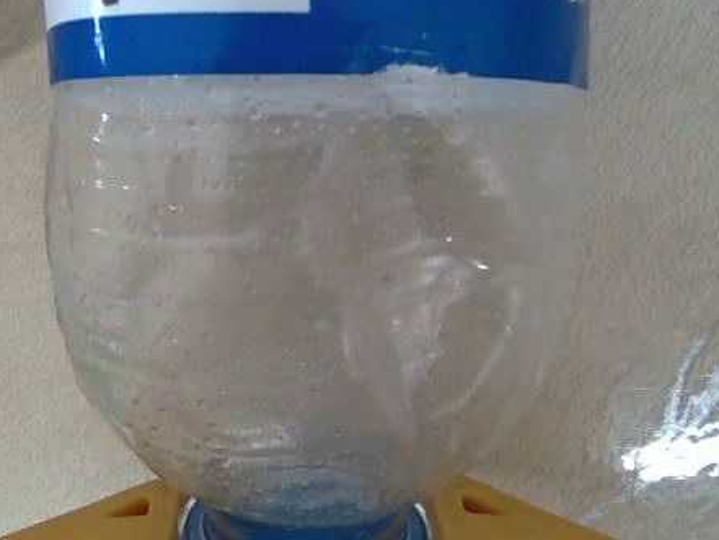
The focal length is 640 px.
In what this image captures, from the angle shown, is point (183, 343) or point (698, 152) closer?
point (183, 343)

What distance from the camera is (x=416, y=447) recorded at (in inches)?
2.53

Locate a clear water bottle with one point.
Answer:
[308, 299]

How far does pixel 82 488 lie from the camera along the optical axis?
117 mm

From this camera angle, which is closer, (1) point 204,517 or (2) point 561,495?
(1) point 204,517

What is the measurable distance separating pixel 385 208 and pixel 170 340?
24 millimetres

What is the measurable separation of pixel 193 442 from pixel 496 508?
0.136ft

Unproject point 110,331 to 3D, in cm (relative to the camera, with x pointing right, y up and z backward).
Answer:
(-2.4, -0.6, -6.1)

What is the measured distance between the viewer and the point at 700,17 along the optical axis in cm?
9.2

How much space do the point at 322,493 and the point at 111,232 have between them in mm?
33

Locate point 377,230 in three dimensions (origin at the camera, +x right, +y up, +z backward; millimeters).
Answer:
(2, 4, -59)

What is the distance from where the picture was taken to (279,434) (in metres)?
0.061

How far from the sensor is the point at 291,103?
55mm

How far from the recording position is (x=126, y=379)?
62 mm

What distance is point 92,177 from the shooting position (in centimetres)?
5.9

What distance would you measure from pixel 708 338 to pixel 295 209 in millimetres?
71

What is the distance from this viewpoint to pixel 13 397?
0.116m
